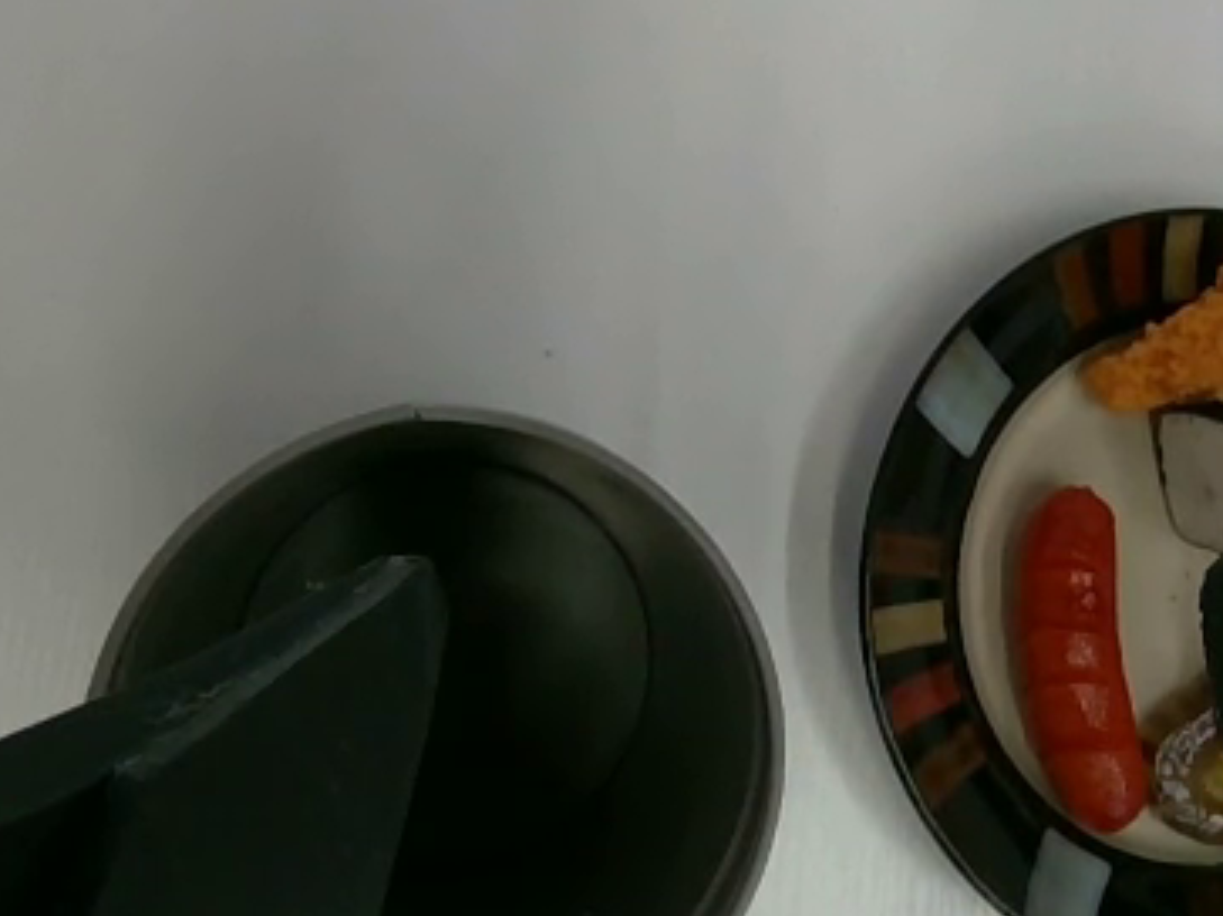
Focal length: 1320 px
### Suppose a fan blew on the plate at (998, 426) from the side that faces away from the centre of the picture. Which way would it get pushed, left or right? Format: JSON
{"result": "left"}

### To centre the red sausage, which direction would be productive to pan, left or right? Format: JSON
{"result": "right"}

